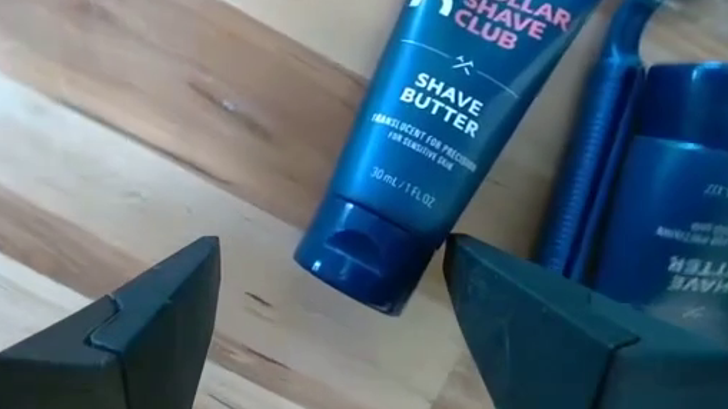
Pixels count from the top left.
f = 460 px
Does moving the blue razor at (610, 129) rightward, as the camera sees it, eat into the gap between it and the blue shave butter tube at (451, 95)? -> No
If you numbered the blue shave butter tube at (451, 95) and the blue razor at (610, 129) from left to right, which would get number 1: the blue shave butter tube at (451, 95) or the blue razor at (610, 129)? -> The blue shave butter tube
